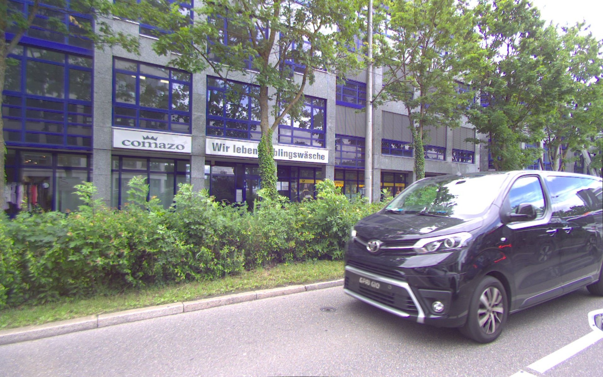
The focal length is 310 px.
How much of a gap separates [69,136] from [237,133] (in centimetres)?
680

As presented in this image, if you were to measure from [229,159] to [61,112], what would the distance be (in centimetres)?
778

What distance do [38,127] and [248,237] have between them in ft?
38.1

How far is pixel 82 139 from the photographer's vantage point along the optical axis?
41.0ft

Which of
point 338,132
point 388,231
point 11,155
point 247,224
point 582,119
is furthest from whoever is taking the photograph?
point 582,119

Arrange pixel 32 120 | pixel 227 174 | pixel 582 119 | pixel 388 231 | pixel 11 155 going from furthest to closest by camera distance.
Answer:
pixel 582 119 → pixel 227 174 → pixel 11 155 → pixel 32 120 → pixel 388 231

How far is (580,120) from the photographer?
2346 cm

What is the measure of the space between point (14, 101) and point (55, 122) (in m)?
1.31

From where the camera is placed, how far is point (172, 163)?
16.2 m

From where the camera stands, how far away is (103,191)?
12485mm

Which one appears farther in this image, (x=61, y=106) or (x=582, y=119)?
(x=582, y=119)

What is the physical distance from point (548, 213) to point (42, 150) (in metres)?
17.5

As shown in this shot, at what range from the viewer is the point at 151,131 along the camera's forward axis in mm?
13156

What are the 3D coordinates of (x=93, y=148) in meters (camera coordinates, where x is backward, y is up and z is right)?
(-12.30, 1.63, -8.37)

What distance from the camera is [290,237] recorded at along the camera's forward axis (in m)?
6.09

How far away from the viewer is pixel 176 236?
4.81 meters

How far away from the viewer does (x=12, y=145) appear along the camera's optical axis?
42.7ft

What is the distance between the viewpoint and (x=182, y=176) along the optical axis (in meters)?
16.9

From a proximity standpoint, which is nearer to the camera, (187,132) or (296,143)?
(187,132)

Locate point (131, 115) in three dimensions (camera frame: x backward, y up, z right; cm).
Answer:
(-1306, 307, -727)

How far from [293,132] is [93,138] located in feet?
30.3

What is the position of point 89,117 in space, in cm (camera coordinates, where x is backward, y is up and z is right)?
(-1267, 288, -881)

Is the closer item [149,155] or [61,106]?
[61,106]
